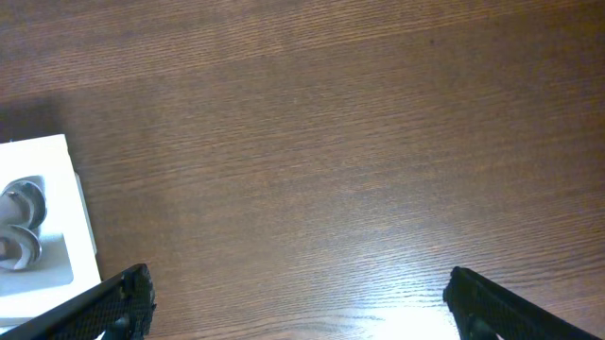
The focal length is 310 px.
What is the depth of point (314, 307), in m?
0.299
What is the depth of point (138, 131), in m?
0.285
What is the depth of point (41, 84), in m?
0.279
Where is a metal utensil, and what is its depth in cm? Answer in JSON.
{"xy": [20, 242], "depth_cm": 24.8}
